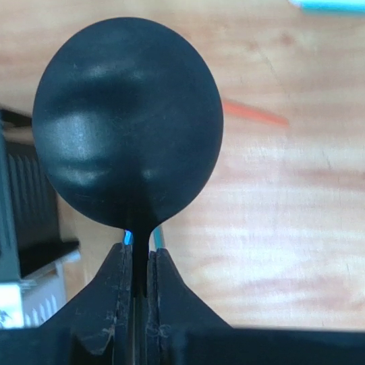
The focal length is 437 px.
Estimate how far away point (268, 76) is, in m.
0.36
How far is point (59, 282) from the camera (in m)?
0.36
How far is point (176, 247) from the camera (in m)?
0.38
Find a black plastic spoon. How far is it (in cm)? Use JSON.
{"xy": [129, 121], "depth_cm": 11.1}
